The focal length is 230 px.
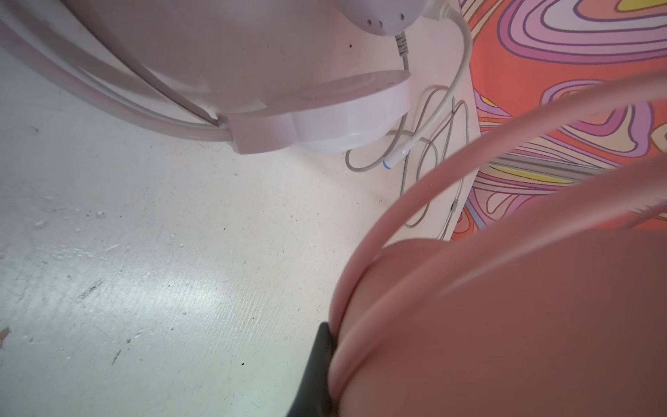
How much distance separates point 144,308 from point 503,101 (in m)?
0.71

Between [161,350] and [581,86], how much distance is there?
0.72m

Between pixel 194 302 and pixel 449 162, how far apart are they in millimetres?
209

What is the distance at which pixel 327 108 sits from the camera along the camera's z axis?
4.88 inches

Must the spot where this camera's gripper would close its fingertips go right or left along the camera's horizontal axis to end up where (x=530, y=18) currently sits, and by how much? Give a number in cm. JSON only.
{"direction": "right", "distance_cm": 31.0}

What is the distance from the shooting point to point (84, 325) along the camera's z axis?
14.2 cm

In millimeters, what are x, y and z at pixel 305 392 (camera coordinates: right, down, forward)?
(-8, 47, 63)

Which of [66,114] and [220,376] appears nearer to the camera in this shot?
[66,114]

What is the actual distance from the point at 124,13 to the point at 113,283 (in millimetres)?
143

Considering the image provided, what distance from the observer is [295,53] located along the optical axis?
0.19 metres

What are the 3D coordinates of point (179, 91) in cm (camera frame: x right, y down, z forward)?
(-9.5, -6.4, 14.2)

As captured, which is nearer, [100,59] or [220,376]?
[100,59]

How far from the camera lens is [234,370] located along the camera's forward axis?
9.51 inches

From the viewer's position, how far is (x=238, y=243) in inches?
7.94

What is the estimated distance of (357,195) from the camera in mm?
306

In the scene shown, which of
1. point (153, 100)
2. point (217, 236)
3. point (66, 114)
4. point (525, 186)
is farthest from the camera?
point (525, 186)

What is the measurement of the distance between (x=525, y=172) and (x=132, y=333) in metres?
0.92

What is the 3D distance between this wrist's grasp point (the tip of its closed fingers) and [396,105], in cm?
11.9

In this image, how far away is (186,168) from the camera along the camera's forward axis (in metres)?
0.16

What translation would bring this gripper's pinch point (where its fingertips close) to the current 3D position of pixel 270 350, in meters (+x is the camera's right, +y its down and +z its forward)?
(-0.075, 0.109, 0.180)

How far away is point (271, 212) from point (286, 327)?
147 mm

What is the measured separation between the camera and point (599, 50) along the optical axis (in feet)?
1.21

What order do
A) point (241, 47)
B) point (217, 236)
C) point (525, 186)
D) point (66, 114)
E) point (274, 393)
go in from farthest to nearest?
point (525, 186)
point (274, 393)
point (217, 236)
point (241, 47)
point (66, 114)

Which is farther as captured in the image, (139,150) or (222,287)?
(222,287)

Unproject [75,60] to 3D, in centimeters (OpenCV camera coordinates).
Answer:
(-12.3, -6.4, 11.0)

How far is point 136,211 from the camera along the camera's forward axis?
144 mm

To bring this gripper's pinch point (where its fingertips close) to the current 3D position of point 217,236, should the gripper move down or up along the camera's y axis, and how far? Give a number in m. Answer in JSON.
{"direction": "up", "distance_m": 0.027}
